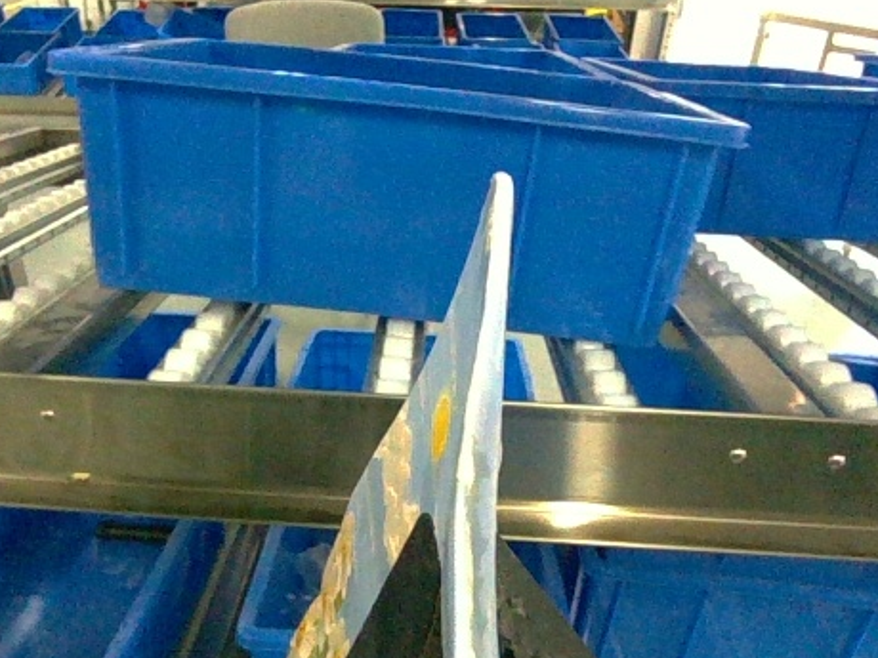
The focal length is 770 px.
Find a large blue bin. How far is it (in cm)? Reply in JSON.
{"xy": [598, 151], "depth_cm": 51.1}
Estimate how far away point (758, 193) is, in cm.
84.1
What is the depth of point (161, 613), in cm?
86.5
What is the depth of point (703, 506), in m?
0.472
